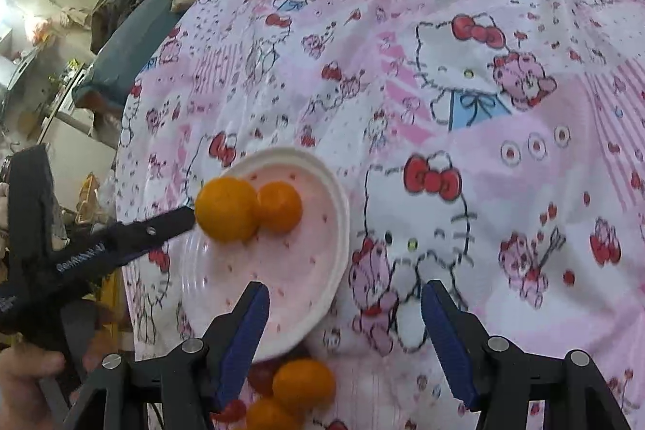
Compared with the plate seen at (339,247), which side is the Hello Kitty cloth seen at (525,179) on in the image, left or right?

Right.

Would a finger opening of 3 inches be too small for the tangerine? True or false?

False.

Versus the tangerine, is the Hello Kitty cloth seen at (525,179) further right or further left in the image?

Right.

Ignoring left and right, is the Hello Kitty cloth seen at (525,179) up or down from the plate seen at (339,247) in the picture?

Up.

